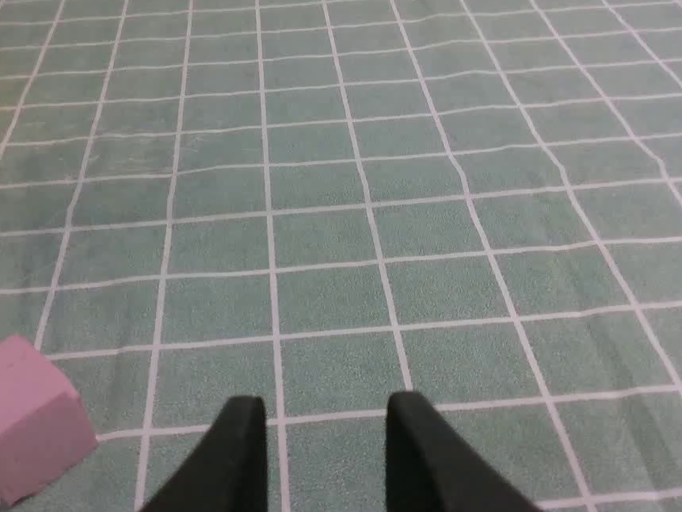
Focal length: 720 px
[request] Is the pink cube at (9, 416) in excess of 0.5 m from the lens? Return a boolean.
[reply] false
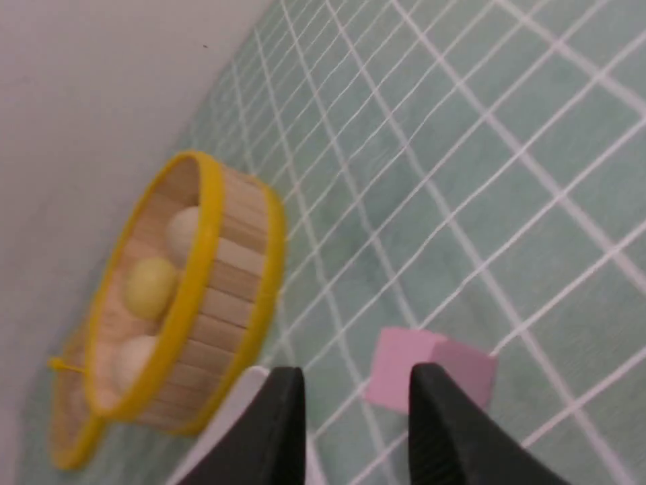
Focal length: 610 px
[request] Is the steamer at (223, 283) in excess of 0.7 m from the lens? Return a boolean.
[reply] false
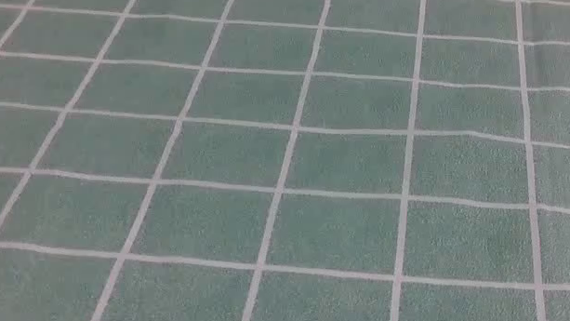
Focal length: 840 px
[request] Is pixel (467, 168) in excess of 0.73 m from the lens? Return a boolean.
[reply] false
